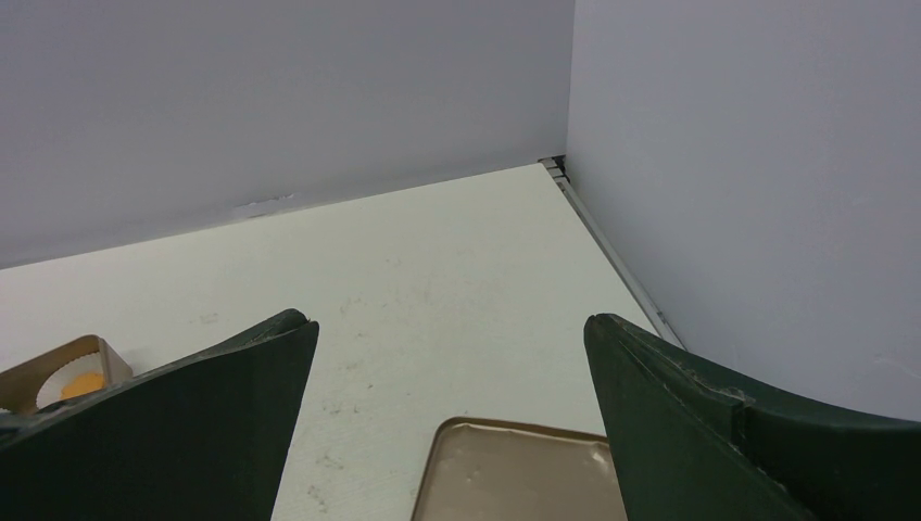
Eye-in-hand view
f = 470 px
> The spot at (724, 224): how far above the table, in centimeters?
~11.2 cm
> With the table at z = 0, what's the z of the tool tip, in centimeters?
~30.2 cm
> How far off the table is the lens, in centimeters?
~41.4 cm
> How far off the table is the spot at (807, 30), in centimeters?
~29.0 cm
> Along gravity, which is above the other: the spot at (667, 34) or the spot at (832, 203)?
The spot at (667, 34)
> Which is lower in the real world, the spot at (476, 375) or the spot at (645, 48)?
The spot at (476, 375)
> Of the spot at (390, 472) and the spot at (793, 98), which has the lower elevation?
The spot at (390, 472)
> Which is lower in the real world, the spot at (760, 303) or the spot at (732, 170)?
The spot at (760, 303)
